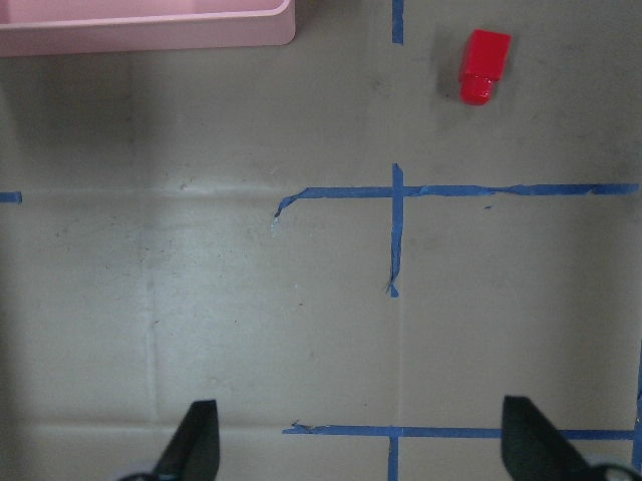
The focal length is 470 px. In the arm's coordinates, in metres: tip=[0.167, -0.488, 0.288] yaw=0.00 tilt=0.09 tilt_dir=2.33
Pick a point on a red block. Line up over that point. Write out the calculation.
Red block: at (484, 64)
Spot straight below the gripper: (354, 284)
Offset right in the image ≈ 0.112 m
Offset up in the image ≈ 0.191 m
Image right, in the arm's axes = (cos(yaw), sin(yaw)) = (cos(0.00), sin(0.00)) = (1.000, 0.000)
Image up, in the arm's axes = (-sin(yaw), cos(yaw)) = (0.000, 1.000)
Move = offset right × image right + offset up × image up = 0.112 × (1.000, 0.000) + 0.191 × (0.000, 1.000) = (0.112, 0.191) m
Goal = tip + move = (0.167, -0.488) + (0.112, 0.191) = (0.279, -0.297) m
Distance to move = √(0.112² + 0.191²) = 0.221 m
Lined up before the move (within 0.02 m)? 0.221 ≥ 0.02, so no
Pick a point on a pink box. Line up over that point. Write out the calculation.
Pink box: at (151, 35)
Spot straight below the gripper: (354, 284)
Offset right in the image ≈ -0.162 m
Offset up in the image ≈ 0.218 m
Image right, in the arm's axes = (cos(yaw), sin(yaw)) = (cos(0.00), sin(0.00)) = (1.000, 0.000)
Image up, in the arm's axes = (-sin(yaw), cos(yaw)) = (0.000, 1.000)
Move = offset right × image right + offset up × image up = -0.162 × (1.000, 0.000) + 0.218 × (0.000, 1.000) = (-0.162, 0.218) m
Goal = tip + move = (0.167, -0.488) + (-0.162, 0.218) = (0.005, -0.270) m
Distance to move = √((-0.162)² + 0.218²) = 0.272 m
Lined up before the move (within 0.02 m)? 0.272 ≥ 0.02, so no
